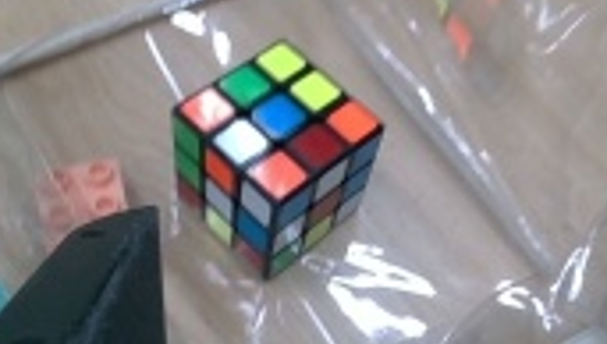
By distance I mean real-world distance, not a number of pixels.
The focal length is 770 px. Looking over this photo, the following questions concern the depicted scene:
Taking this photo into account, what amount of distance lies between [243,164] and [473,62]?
167 mm

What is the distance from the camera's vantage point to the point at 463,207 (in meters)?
0.336

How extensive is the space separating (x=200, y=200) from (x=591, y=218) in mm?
173

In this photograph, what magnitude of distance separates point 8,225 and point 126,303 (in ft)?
0.804

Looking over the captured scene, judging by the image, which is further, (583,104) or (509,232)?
(583,104)

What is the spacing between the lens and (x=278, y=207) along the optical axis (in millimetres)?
263

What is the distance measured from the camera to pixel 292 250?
300 mm

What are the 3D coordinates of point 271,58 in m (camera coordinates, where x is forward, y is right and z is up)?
(0.296, -0.012, 0.043)

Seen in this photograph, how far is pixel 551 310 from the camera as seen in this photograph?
0.313 m

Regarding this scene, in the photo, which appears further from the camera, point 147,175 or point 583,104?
point 583,104

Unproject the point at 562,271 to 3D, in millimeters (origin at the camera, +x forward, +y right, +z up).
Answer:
(323, 110, -42)

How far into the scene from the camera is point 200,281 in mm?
303

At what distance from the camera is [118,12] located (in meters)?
0.375

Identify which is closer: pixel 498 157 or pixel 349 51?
pixel 498 157

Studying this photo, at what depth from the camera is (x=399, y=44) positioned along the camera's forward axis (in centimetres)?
38.4

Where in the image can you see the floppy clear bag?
(569, 218)

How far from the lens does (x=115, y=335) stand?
3.12 inches

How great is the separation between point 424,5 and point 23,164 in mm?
212
